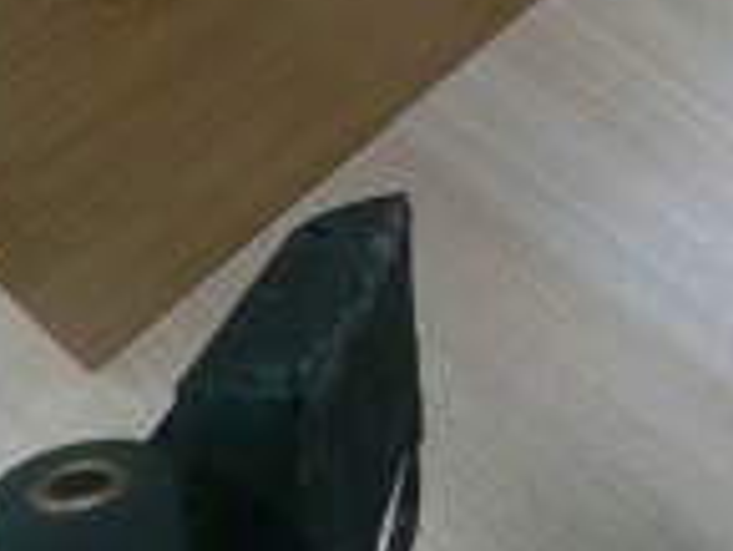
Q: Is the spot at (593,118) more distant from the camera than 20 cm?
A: No.
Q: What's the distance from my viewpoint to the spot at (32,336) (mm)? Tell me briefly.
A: The z-distance from the camera to the spot at (32,336) is 166 mm.
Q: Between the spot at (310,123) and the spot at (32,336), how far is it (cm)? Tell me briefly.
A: The distance from the spot at (32,336) to the spot at (310,123) is 4.9 cm.
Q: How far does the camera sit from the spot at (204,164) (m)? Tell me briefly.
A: The distance from the camera to the spot at (204,164) is 0.149 m.
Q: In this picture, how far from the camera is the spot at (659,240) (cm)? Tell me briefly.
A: The spot at (659,240) appears at a camera distance of 15.4 cm.
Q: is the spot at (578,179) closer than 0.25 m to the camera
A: Yes.
